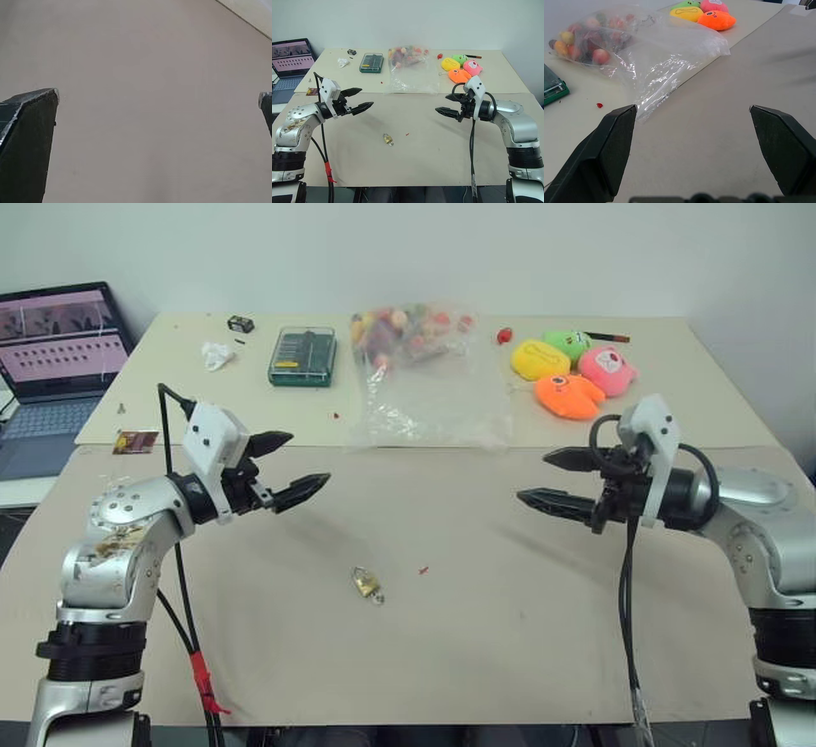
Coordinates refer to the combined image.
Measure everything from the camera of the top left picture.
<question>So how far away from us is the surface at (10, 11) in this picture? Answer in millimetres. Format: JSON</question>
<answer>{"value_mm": 303}</answer>
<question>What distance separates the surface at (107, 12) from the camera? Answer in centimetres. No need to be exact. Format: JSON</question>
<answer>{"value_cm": 30}</answer>
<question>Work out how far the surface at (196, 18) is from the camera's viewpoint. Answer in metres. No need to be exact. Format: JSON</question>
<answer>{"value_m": 0.29}</answer>
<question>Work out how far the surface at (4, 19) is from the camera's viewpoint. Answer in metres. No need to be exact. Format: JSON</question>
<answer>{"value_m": 0.30}</answer>
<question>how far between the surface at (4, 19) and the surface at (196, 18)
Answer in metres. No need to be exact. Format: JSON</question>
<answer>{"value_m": 0.17}</answer>
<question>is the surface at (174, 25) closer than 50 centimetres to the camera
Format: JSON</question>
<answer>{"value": true}</answer>
